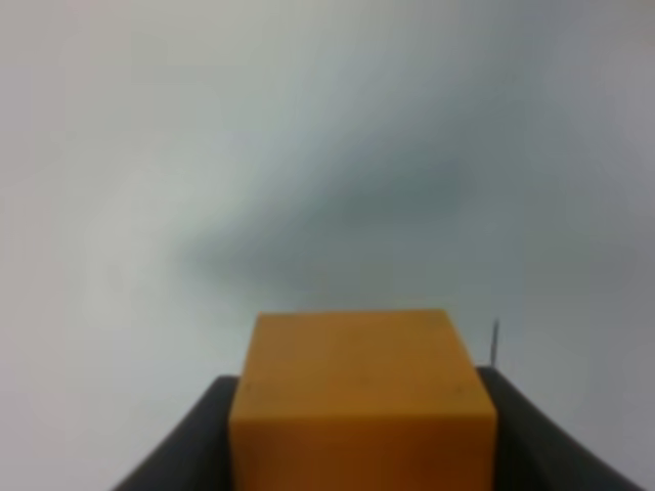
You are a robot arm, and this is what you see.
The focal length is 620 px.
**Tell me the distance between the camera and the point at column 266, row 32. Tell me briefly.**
It's roughly 6.2 inches from the lens.

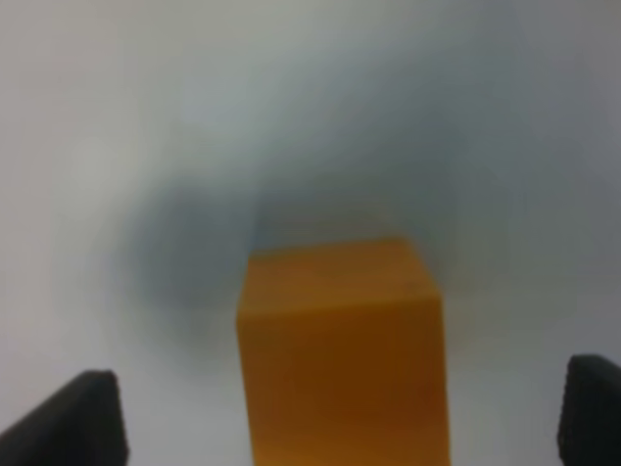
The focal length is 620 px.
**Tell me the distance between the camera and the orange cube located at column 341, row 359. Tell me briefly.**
It's roughly 4.7 inches from the lens.

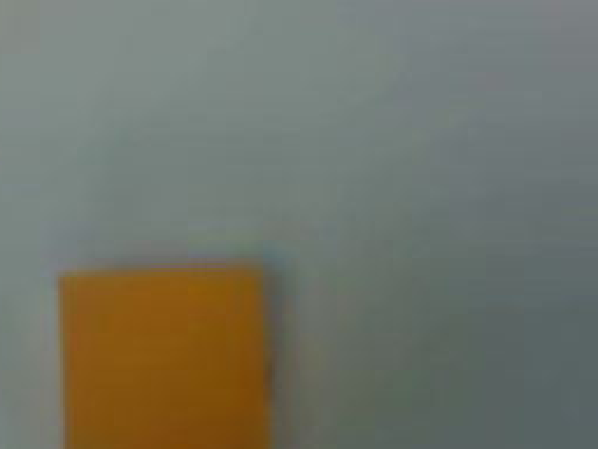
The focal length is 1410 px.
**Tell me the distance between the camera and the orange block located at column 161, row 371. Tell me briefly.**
It's roughly 10.7 inches from the lens.

